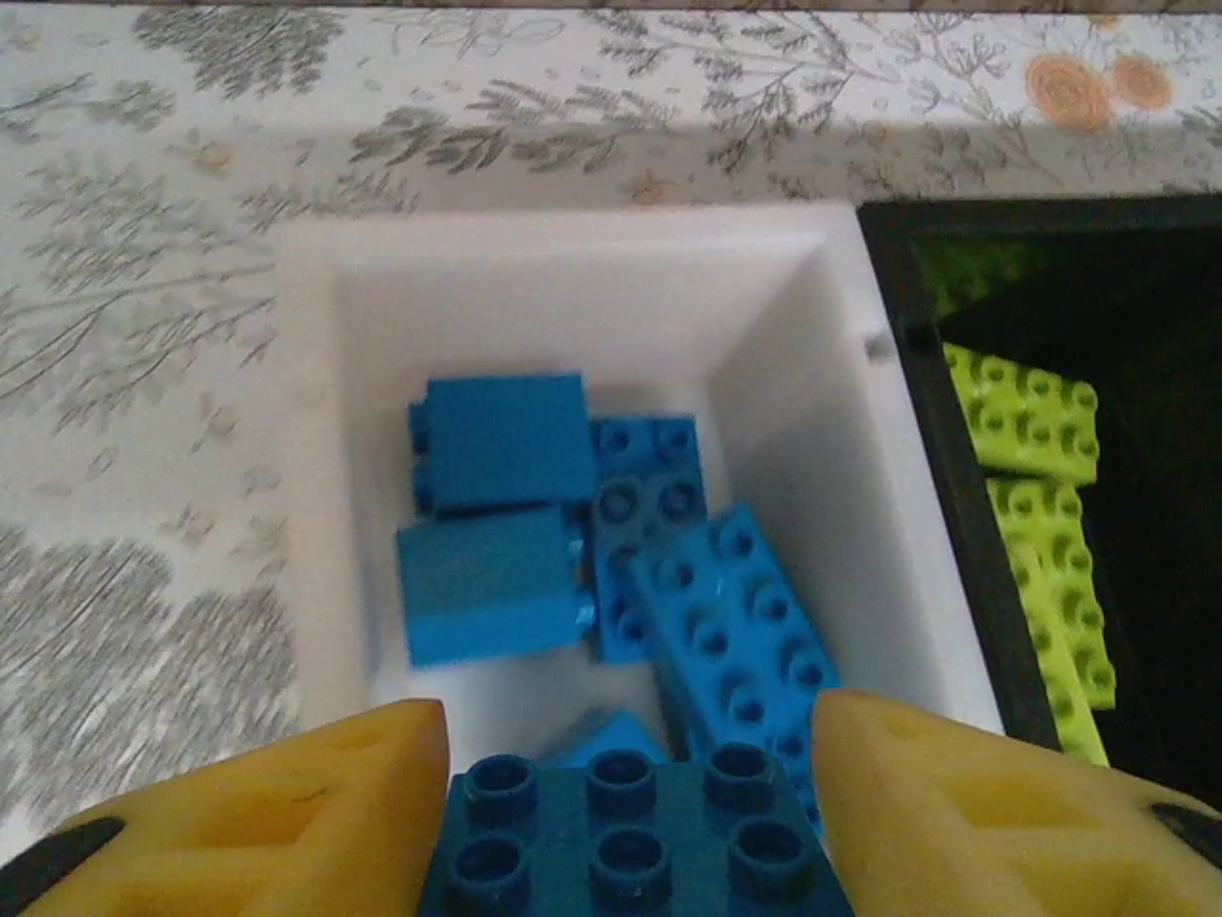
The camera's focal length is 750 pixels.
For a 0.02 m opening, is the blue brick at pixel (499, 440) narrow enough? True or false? False
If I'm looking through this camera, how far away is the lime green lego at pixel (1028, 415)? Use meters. 0.224 m
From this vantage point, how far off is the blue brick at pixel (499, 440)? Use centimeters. 17.7 cm
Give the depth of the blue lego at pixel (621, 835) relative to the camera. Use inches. 3.4 in
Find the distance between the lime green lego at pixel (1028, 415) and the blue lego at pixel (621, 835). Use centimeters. 19.5 cm
